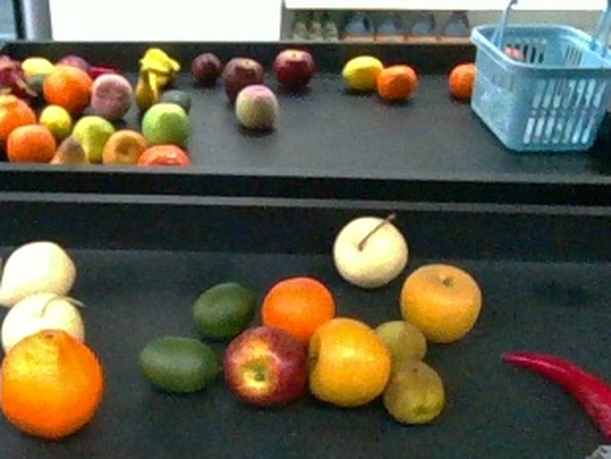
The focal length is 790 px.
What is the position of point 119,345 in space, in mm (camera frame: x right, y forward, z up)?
(-205, 841, -128)

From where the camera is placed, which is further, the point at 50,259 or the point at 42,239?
the point at 42,239

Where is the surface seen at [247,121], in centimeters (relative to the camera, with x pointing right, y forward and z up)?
(-11.5, 154.1, 20.8)

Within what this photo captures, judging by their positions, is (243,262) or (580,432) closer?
(580,432)

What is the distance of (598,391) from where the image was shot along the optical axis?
0.793m

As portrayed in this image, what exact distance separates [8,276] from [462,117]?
107.8cm

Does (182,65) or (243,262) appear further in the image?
(182,65)

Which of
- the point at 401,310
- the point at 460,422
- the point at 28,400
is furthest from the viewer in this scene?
the point at 401,310

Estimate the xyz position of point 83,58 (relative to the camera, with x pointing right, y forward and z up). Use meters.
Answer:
(-0.535, 1.877, 0.414)

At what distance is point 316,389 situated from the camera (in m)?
0.766

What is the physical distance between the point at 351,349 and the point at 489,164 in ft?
2.554

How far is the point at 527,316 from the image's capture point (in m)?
0.957

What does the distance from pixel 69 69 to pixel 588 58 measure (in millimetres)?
990

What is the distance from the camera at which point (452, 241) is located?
1.081m

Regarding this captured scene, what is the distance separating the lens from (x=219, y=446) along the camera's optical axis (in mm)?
712

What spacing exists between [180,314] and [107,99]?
763 millimetres

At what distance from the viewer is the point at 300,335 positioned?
0.826m

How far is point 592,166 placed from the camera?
146.9cm

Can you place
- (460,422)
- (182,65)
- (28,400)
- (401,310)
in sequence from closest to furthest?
(28,400)
(460,422)
(401,310)
(182,65)

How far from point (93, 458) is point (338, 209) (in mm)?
491

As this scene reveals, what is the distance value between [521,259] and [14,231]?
67.7cm

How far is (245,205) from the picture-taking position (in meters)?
1.037

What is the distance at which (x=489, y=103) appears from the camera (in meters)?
1.607
